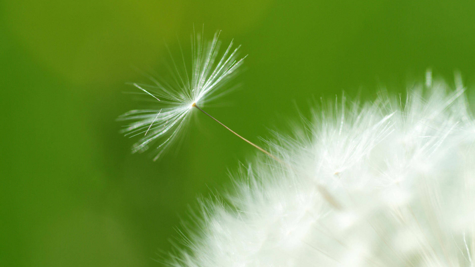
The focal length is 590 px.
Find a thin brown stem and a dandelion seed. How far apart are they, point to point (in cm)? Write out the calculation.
Thin brown stem: pixel (320, 187), depth ~ 3.8 cm
Dandelion seed: pixel (183, 94), depth ~ 4.1 cm
Gap in the image plane ~ 1.1 cm
Depth gap = 4.1 - 3.8 = 0.3 cm
Straight-line distance = sqrt(gap in the image plane**2 + depth gap**2) = sqrt(1.1**2 + 0.3**2) = 1.1 cm
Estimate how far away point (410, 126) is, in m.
0.040
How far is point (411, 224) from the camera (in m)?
0.037
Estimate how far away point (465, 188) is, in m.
0.037
